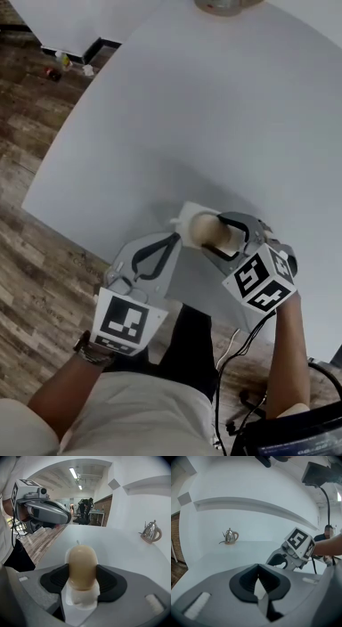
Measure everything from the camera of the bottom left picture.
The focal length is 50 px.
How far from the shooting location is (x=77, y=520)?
157.0cm

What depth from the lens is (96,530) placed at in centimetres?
36.5

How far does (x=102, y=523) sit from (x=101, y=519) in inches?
13.46

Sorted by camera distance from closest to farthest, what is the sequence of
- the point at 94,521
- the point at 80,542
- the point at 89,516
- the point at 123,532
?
1. the point at 80,542
2. the point at 123,532
3. the point at 89,516
4. the point at 94,521

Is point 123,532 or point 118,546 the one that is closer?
point 118,546

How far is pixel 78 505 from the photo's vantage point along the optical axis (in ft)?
7.328

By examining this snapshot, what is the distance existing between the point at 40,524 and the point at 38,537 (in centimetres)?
187.2

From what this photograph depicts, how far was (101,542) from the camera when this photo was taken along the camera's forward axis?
10.30 inches

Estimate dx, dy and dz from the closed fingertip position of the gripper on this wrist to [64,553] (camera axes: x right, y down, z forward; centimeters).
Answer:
(-6.4, -0.4, 7.1)

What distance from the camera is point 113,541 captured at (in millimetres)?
285

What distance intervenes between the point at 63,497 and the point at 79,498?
1580mm

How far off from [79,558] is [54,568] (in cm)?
4.7

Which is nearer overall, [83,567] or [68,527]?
[83,567]

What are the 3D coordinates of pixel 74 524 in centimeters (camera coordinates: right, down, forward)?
(-10.1, -14.6, 42.3)

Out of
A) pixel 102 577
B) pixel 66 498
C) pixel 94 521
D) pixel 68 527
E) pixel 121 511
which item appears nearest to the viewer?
pixel 102 577

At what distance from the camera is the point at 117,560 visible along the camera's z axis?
0.593ft

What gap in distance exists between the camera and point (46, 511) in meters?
0.079

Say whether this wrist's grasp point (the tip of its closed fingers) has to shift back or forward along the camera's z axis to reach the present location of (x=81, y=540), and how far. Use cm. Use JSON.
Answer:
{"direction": "forward", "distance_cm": 14.9}

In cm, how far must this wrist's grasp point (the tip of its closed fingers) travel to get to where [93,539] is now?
18.5

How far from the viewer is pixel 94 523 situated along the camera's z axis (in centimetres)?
272.8

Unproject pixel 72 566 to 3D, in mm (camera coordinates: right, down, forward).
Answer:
(-24, 49, 89)

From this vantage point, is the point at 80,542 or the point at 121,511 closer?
the point at 80,542

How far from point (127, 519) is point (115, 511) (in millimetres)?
295

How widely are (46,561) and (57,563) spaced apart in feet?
0.124

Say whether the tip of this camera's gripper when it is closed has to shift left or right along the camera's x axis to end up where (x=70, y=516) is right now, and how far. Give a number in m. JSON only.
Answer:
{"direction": "left", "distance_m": 0.025}

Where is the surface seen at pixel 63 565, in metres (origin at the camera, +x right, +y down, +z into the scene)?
(-0.043, 0.046, 0.087)

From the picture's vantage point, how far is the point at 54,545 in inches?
8.03
